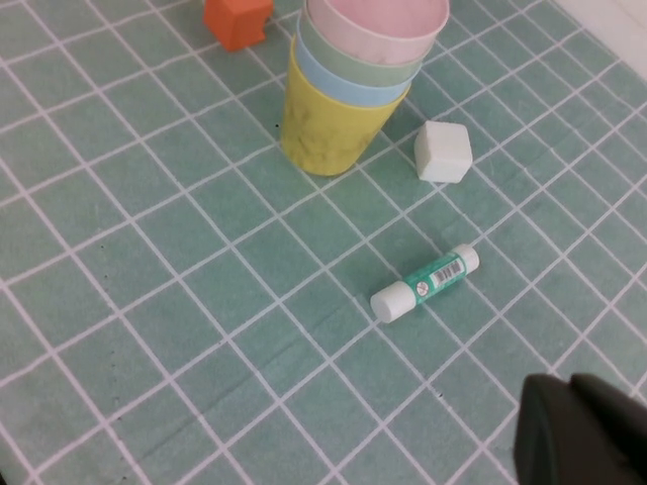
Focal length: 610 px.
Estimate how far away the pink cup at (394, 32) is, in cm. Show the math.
Physical span ≈ 6.1 cm
Endpoints: (321, 32), (438, 32)
Span in pixels = 438 - 321 = 117 px
Depth = focal length · physical span / span in pixels = 610 · 6.1 / 117 = 31.8 cm
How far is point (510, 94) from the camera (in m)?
0.54
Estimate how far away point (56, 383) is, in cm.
32.4
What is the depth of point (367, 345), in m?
0.38
